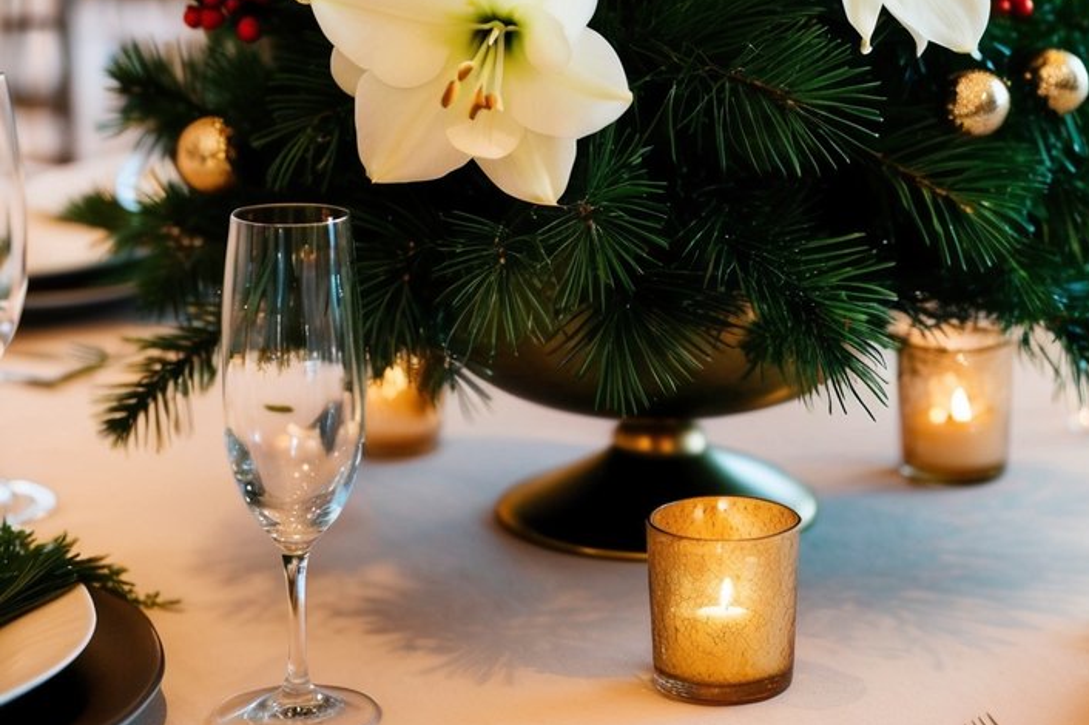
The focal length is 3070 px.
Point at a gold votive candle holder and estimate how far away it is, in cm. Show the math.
Position in the image: (722, 599)
Endpoints: (721, 702), (724, 495)
Size in pixels = √((724 - 721)² + (702 - 495)²) = 207 px
Actual size ≈ 7.7 cm
Depth = focal length × actual size / size in pixels = 3070 × 7.7 / 207 = 114.2 cm
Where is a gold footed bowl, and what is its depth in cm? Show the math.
Position in the image: (637, 451)
Endpoints: (503, 495), (792, 394)
Size in pixels = √((792 - 503)² + (495 - 394)²) = 306 px
Actual size ≈ 13.1 cm
Depth = focal length × actual size / size in pixels = 3070 × 13.1 / 306 = 131.4 cm
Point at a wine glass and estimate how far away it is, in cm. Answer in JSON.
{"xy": [292, 435], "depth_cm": 109.1}
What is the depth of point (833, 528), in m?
1.33
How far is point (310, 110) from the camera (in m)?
1.23
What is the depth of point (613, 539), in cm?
128.8
